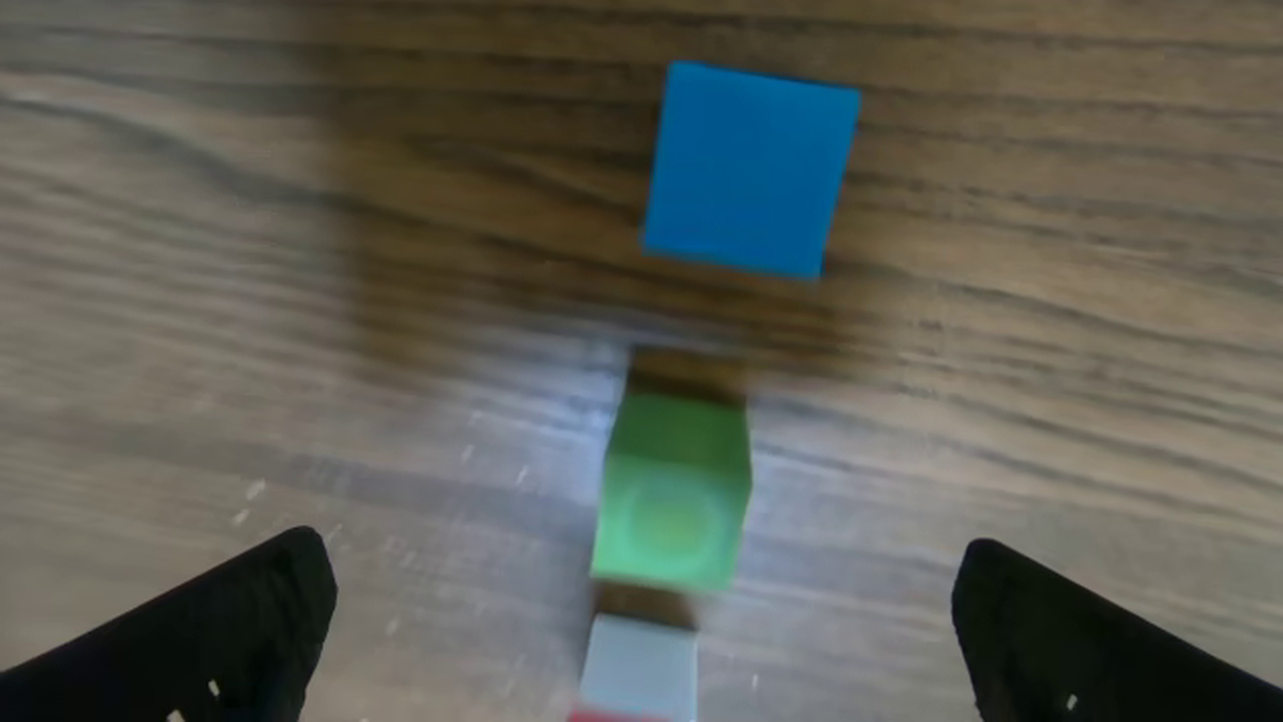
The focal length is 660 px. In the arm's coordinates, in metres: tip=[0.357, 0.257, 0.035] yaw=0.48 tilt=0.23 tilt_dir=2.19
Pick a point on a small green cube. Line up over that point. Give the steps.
Small green cube: pixel (676, 492)
Going straight down, the gripper lands at: (654, 502)
Gap right in the image ≈ 0.003 m
Gap up in the image ≈ 0.002 m
Image right, in the arm's axes = (cos(yaw), sin(yaw)) = (cos(0.48), sin(0.48)) = (0.887, 0.462)
Image up, in the arm's axes = (-sin(yaw), cos(yaw)) = (-0.462, 0.887)
Move = gap right · image right + gap up · image up = 0.003 · (0.887, 0.462) + 0.002 · (-0.462, 0.887) = (0.002, 0.003) m
Goal = tip + move = (0.357, 0.257) + (0.002, 0.003) = (0.359, 0.260) m
Length of the move = √(0.002² + 0.003²) = 0.004 m
Lined up already (within 0.02 m)? 0.004 < 0.02, so yes
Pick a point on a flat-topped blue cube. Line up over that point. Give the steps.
Flat-topped blue cube: pixel (752, 165)
Going straight down, the gripper lands at: (654, 502)
Gap right in the image ≈ 0.015 m
Gap up in the image ≈ 0.054 m
Image right, in the arm's axes = (cos(yaw), sin(yaw)) = (cos(0.48), sin(0.48)) = (0.887, 0.462)
Image up, in the arm's axes = (-sin(yaw), cos(yaw)) = (-0.462, 0.887)
Move = gap right · image right + gap up · image up = 0.015 · (0.887, 0.462) + 0.054 · (-0.462, 0.887) = (-0.012, 0.055) m
Goal = tip + move = (0.357, 0.257) + (-0.012, 0.055) = (0.345, 0.312) m
Length of the move = √((-0.012)² + 0.055²) = 0.056 m
Lined up already (within 0.02 m)? 0.056 ≥ 0.02, so no
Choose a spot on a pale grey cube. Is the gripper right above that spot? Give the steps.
Pale grey cube: pixel (642, 668)
Going straight down, the gripper lands at: (654, 502)
Gap right in the image ≈ -0.006 m
Gap up in the image ≈ -0.054 m
Image right, in the arm's axes = (cos(yaw), sin(yaw)) = (cos(0.48), sin(0.48)) = (0.887, 0.462)
Image up, in the arm's axes = (-sin(yaw), cos(yaw)) = (-0.462, 0.887)
Move = gap right · image right + gap up · image up = -0.006 · (0.887, 0.462) + (-0.054) · (-0.462, 0.887) = (0.020, -0.051) m
Goal = tip + move = (0.357, 0.257) + (0.020, -0.051) = (0.377, 0.206) m
Length of the move = √(0.020² + (-0.051)²) = 0.055 m
Lined up (within 0.02 m)? 0.055 ≥ 0.02, so no
